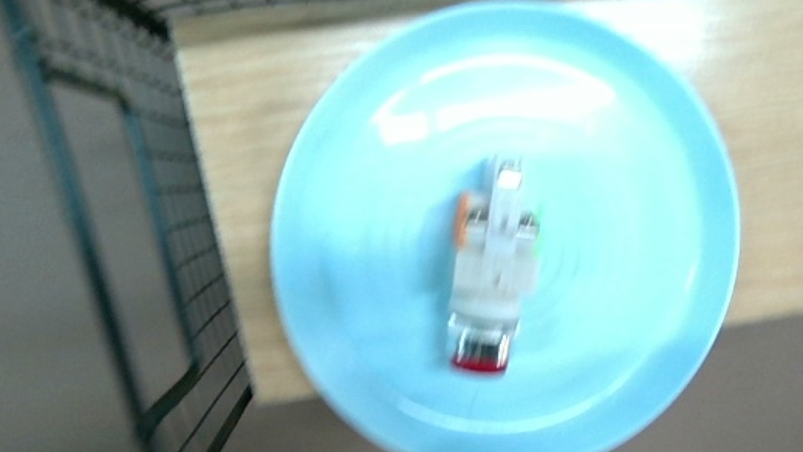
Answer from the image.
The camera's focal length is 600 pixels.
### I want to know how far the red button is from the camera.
22.8 cm

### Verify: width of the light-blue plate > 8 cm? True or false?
True

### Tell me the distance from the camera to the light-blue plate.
25.5 cm

